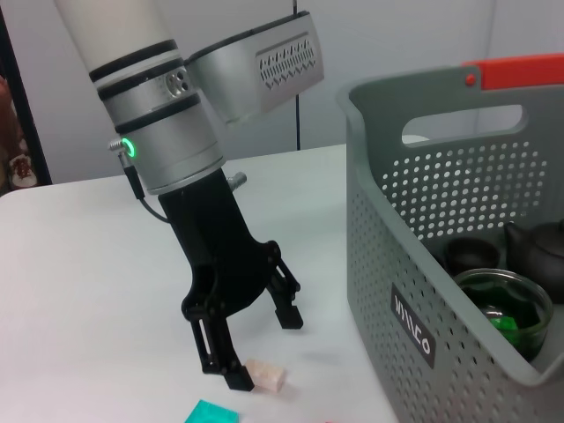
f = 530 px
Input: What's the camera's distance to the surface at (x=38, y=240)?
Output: 0.595 meters
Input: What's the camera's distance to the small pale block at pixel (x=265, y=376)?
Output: 0.411 meters
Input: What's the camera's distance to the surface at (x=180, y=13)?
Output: 0.760 meters
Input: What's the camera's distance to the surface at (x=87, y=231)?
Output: 0.607 meters
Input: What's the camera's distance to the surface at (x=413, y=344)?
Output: 0.317 meters
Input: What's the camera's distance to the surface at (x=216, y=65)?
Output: 0.328 meters
